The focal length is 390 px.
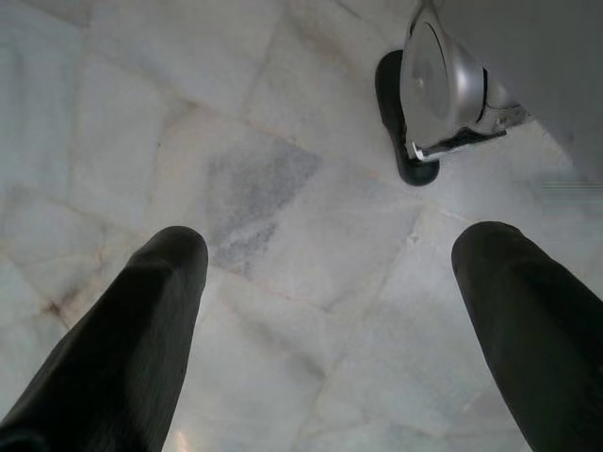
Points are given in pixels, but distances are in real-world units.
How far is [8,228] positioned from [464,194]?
76.5 centimetres

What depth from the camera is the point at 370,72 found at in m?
0.534

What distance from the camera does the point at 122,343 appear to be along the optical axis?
6.1cm

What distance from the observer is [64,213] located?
2.120ft

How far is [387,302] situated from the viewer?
0.620 meters

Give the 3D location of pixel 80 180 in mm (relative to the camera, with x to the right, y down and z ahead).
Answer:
(-369, -74, 627)

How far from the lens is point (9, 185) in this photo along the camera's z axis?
0.646m

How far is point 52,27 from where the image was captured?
0.567 metres

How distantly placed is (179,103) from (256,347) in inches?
16.61

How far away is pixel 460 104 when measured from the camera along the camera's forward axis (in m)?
0.220

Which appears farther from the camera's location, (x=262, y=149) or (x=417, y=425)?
(x=417, y=425)

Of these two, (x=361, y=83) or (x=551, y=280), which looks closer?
(x=551, y=280)

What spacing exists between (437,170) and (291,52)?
26.4 centimetres

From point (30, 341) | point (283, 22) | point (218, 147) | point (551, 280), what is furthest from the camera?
point (30, 341)

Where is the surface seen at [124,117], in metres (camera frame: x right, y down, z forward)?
(-0.278, -0.167, 0.590)

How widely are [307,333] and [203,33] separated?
493 mm

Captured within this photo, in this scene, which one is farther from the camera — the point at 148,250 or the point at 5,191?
the point at 5,191

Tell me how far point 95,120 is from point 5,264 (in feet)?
1.088

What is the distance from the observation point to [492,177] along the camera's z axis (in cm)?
55.4

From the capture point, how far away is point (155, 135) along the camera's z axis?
0.591 meters

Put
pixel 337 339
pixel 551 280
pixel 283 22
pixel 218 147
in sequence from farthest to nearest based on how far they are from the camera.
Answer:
1. pixel 337 339
2. pixel 218 147
3. pixel 283 22
4. pixel 551 280

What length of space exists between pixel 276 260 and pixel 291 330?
12.9cm

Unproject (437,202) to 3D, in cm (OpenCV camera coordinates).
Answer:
(19.7, -3.4, 57.2)
